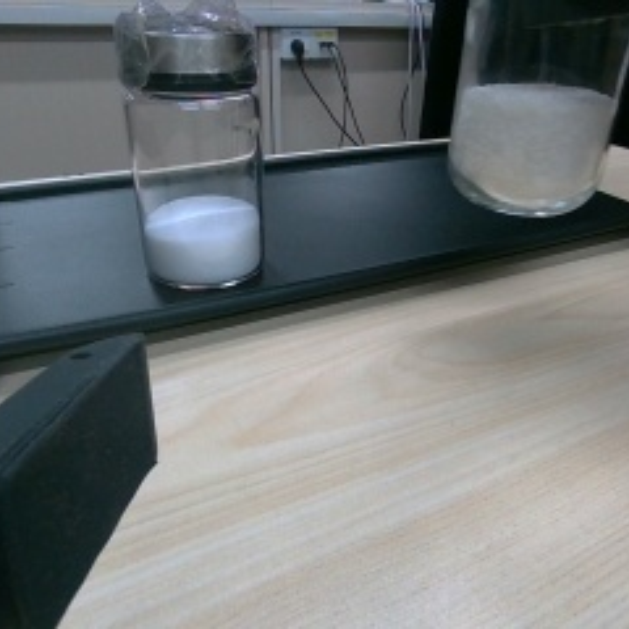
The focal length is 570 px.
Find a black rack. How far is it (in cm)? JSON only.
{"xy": [370, 218], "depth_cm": 35.3}
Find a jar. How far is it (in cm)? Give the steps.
Location: (538, 82)
Opposite edges: (457, 97), (610, 120)
Size in the image = sqrt((610 - 457)^2 + (120 - 97)^2) = 155 px
Actual size ≈ 5.4 cm
Depth = focal length * actual size / size in the image = 570 * 5.4 / 155 = 19.9 cm
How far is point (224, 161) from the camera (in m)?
0.236
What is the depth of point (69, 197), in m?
0.366
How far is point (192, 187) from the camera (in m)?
0.236
